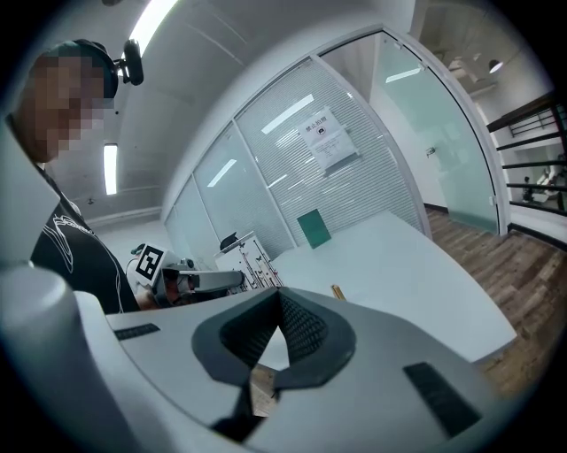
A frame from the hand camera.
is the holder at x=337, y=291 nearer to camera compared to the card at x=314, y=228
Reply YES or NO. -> YES.
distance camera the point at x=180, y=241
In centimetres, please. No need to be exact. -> Somewhere near 264 centimetres.
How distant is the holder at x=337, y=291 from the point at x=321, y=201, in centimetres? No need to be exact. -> approx 91 centimetres
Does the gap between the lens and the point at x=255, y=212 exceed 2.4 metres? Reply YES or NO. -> NO.
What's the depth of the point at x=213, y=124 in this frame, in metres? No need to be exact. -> I'd estimate 1.50 metres.
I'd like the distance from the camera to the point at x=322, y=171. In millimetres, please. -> The camera is 1052 millimetres from the point at x=322, y=171.
